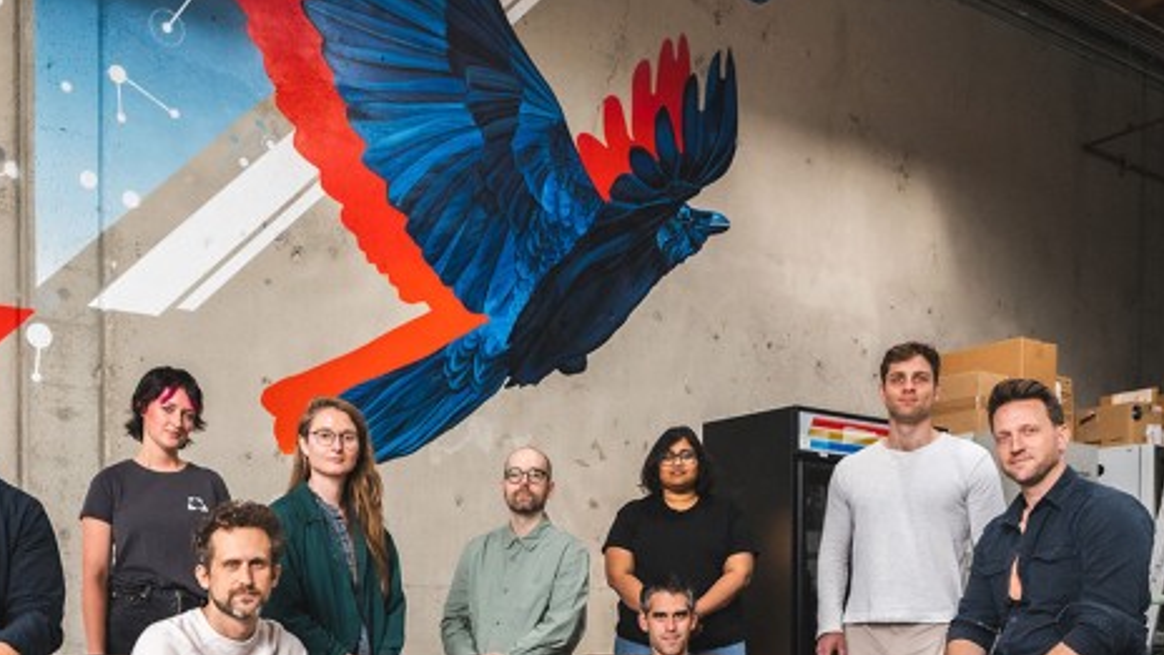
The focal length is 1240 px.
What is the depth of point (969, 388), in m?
6.21
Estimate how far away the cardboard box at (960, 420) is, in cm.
623.8
